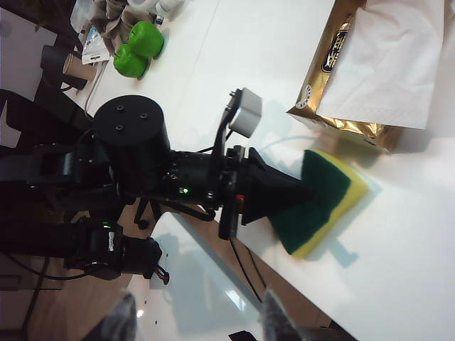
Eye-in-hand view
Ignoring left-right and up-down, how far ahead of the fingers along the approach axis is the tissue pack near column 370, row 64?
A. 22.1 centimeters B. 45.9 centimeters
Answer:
A
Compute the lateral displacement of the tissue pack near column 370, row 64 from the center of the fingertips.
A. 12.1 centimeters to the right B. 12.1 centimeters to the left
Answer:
A
